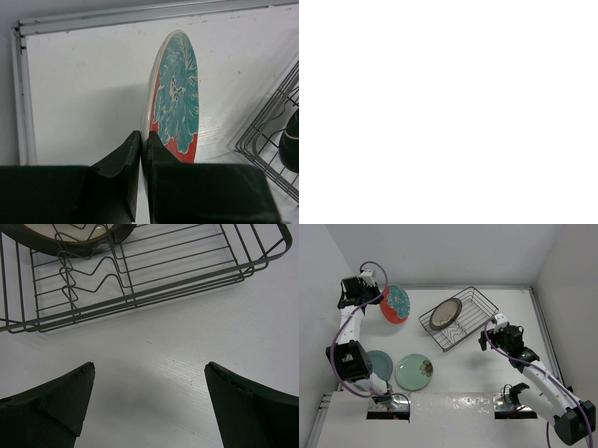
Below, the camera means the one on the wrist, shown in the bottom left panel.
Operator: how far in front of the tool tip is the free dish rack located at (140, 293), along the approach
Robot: 11.2 centimeters ahead.
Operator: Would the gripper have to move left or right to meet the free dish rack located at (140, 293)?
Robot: left
